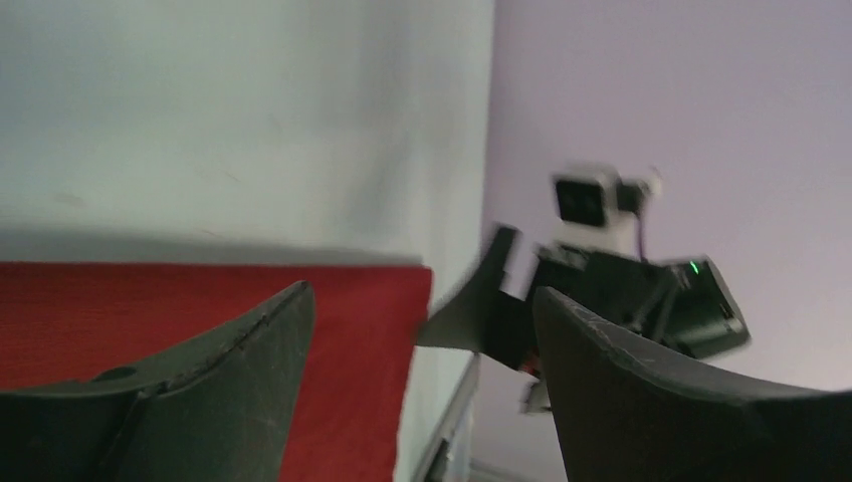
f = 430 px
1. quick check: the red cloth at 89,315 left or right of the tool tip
left
